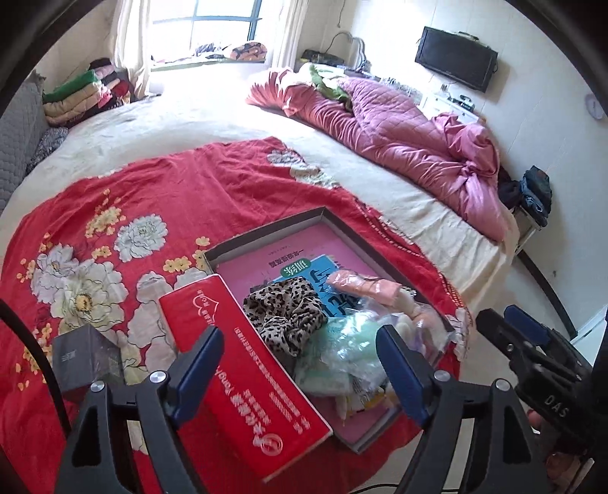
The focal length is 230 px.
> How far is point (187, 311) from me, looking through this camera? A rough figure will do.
Roughly 18 centimetres.
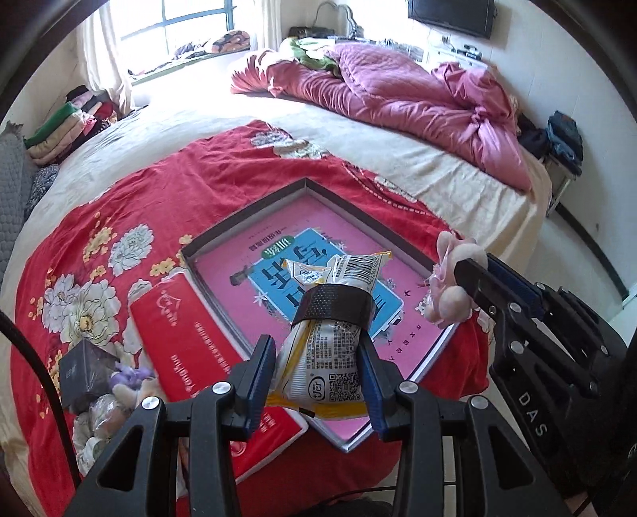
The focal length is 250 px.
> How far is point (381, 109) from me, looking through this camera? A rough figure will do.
Roughly 55 centimetres.
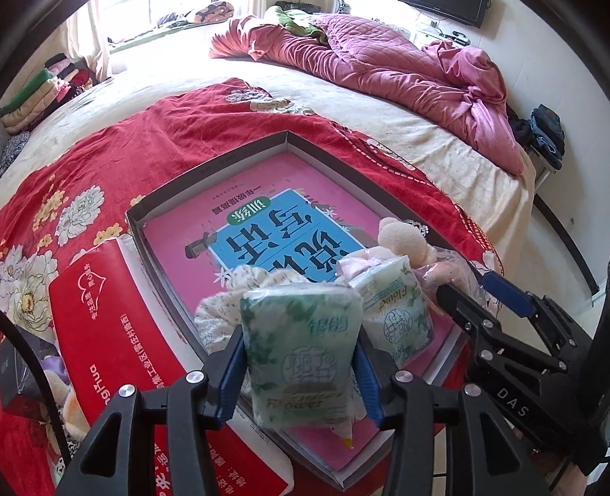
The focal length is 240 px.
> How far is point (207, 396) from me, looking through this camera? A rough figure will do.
Roughly 6 centimetres.
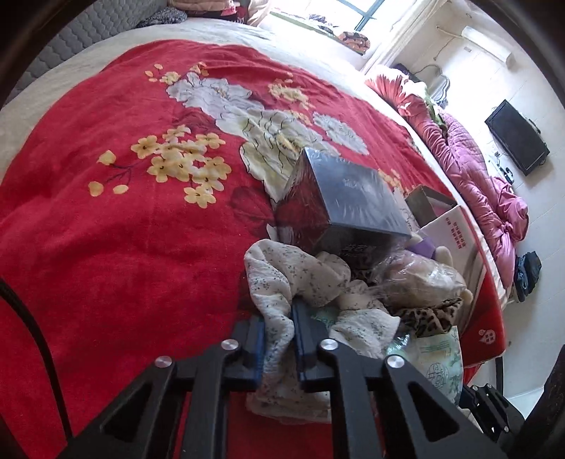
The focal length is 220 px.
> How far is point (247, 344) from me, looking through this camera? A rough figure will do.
Roughly 8 centimetres.
